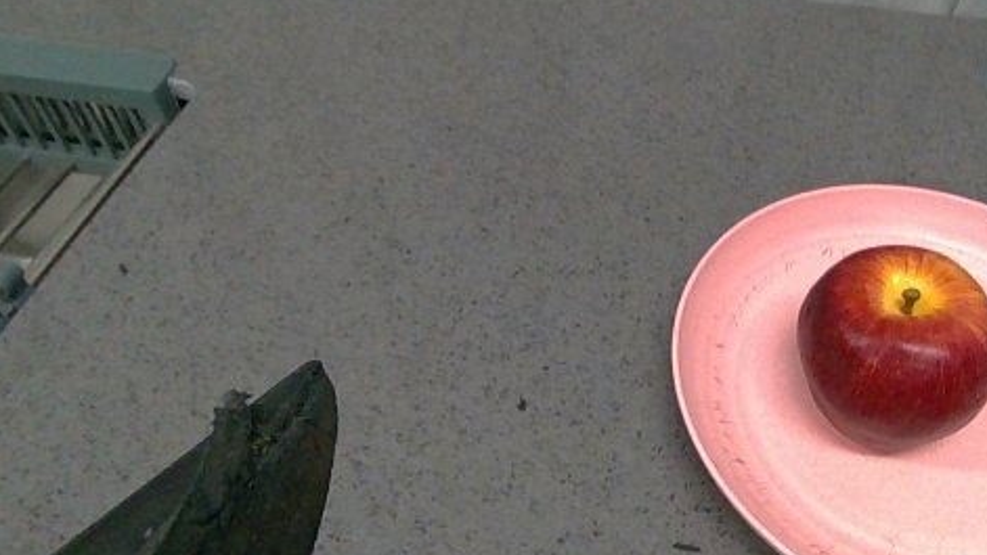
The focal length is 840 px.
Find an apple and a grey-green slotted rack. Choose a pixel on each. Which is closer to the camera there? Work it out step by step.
Apple: pixel (902, 346), depth ≈ 31.3 cm
Grey-green slotted rack: pixel (34, 132), depth ≈ 57.9 cm
Comparison: 31.3 < 57.9
Closer: apple
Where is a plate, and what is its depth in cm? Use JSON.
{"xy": [768, 445], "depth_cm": 35.8}
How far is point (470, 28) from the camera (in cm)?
60.3
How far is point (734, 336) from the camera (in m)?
0.397
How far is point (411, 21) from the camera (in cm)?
60.6
